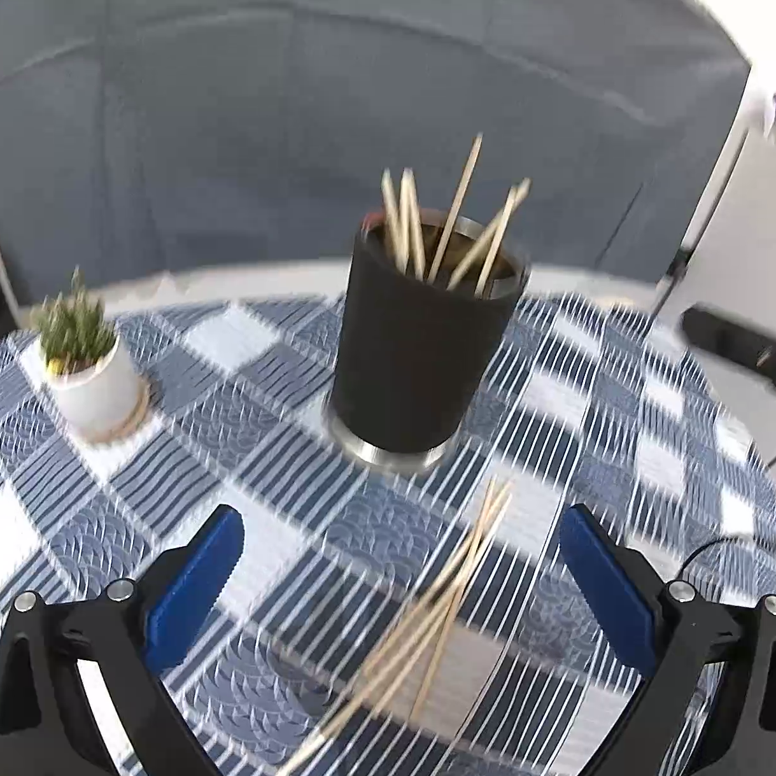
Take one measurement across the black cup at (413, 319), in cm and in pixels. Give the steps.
Actual size ≈ 19.0 cm
Edge pixels: (352, 455), (459, 219)
Apparent size = √((459 − 352)² + (455 − 219)²) = 259 px
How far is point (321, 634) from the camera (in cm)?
20.6
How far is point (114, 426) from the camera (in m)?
0.246
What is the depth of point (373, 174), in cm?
39.6
